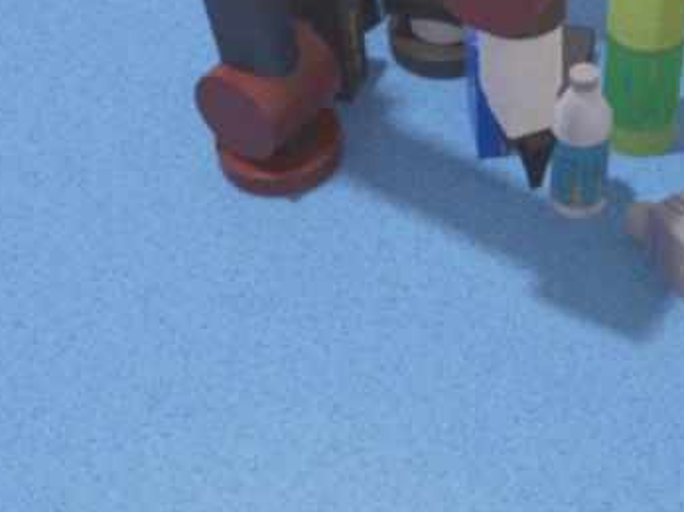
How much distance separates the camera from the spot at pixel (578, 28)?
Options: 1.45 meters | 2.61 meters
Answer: 1.45 meters
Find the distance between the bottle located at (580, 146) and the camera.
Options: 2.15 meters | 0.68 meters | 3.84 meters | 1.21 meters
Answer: 1.21 meters
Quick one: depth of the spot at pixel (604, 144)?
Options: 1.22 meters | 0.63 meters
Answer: 1.22 meters
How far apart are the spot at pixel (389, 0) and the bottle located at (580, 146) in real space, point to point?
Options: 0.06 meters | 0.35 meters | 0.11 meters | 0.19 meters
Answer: 0.35 meters
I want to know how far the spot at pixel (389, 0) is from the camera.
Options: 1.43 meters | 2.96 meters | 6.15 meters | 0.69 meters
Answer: 1.43 meters
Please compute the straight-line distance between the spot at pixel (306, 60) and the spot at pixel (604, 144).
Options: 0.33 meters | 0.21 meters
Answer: 0.33 meters
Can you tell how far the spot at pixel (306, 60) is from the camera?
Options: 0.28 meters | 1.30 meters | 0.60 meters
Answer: 1.30 meters
